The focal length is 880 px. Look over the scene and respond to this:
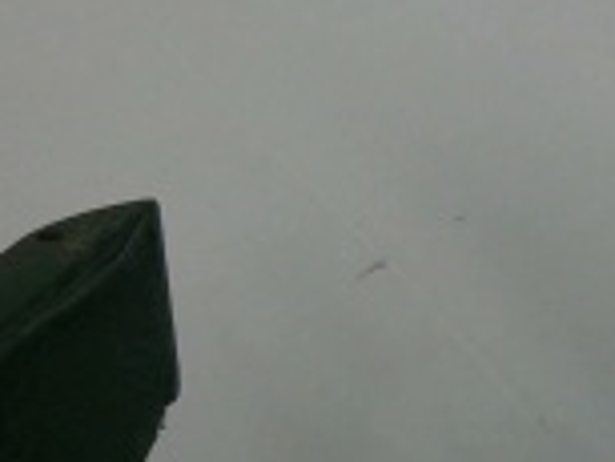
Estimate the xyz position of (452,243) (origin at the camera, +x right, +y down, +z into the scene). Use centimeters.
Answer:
(2.7, 0.2, 16.3)

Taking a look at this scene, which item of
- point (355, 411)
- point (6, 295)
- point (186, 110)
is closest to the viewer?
point (6, 295)

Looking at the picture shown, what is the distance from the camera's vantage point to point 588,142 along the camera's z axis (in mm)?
170

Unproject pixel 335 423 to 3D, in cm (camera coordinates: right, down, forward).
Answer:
(0.5, 3.2, 15.0)

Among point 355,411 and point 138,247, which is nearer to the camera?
point 138,247

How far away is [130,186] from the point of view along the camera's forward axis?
0.183 meters

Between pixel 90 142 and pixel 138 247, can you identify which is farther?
pixel 90 142

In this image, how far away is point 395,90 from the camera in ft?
0.607

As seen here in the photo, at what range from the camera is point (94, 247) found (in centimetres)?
8.5

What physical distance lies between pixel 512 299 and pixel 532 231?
1.5 centimetres

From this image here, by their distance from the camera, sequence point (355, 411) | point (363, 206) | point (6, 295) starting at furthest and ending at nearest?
1. point (363, 206)
2. point (355, 411)
3. point (6, 295)

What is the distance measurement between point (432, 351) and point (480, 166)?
0.040 m

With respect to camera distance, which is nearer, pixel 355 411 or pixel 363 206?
pixel 355 411

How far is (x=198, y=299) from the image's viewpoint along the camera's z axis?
167 millimetres

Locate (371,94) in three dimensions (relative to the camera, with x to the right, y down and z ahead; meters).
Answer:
(0.014, -0.029, 0.186)

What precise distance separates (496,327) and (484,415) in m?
0.016

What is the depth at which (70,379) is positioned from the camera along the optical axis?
78 millimetres

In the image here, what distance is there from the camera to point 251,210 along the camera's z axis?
0.175 meters

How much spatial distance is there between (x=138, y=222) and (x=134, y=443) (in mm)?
21

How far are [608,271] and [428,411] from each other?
0.137ft

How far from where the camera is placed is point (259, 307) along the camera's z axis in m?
0.164

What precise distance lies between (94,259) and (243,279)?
0.279 ft

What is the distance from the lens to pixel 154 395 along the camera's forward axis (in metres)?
0.092
